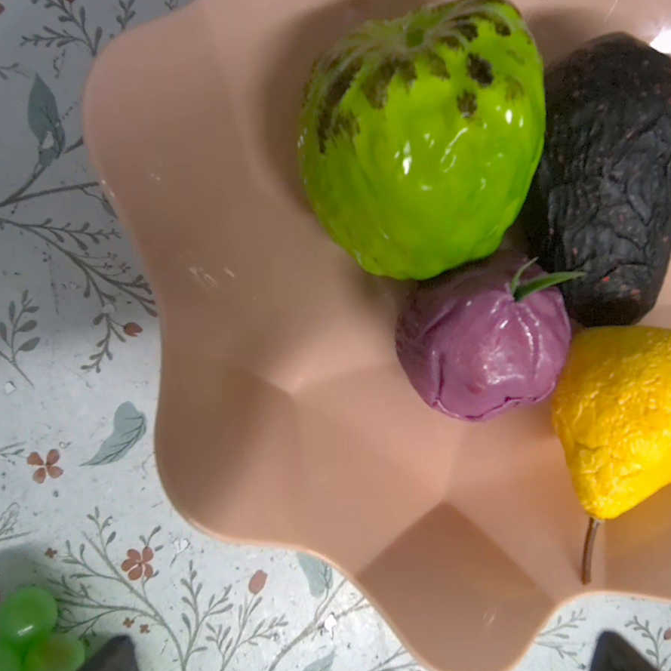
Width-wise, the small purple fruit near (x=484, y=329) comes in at 2.2 in.
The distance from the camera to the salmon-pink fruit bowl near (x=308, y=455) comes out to 6.7 in.
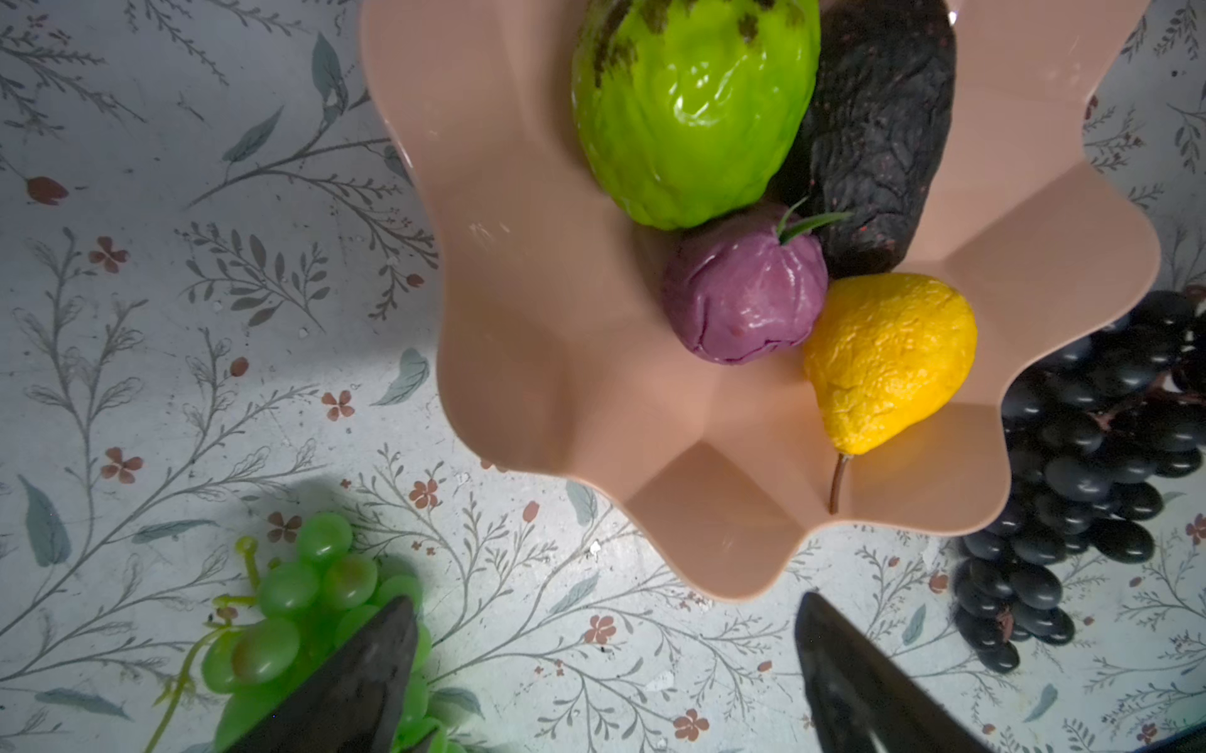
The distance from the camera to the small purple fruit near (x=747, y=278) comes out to 5.3 in.
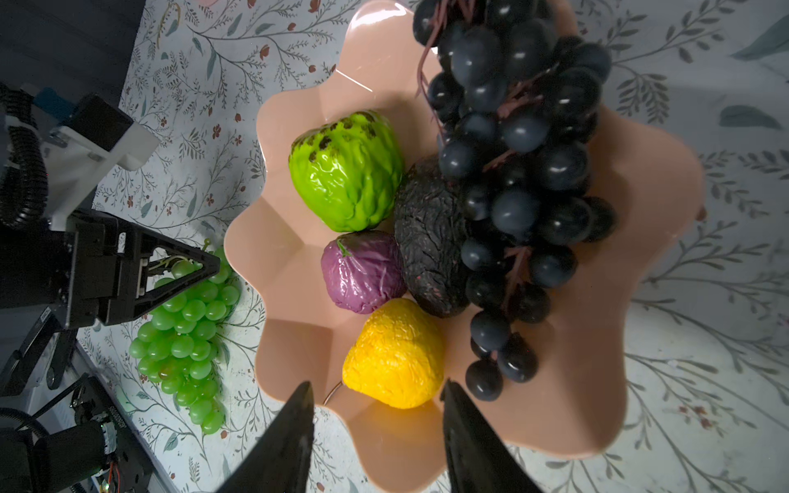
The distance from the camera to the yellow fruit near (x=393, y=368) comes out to 5.5 in.
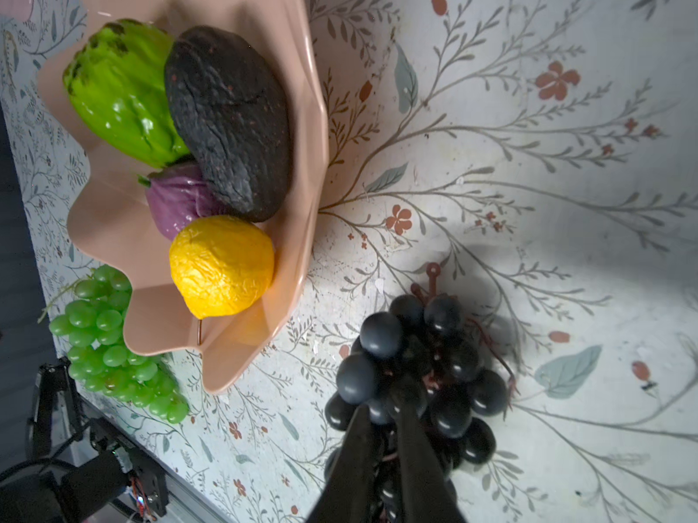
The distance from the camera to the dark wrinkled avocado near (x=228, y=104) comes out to 5.5 in.
